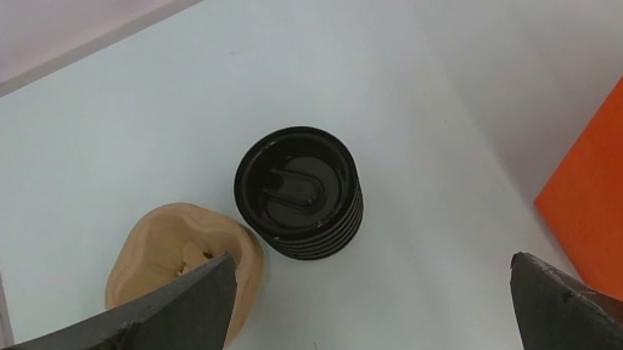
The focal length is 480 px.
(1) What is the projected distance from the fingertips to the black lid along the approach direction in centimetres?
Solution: 15.8 cm
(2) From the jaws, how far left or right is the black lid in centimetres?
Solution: left: 5.7 cm
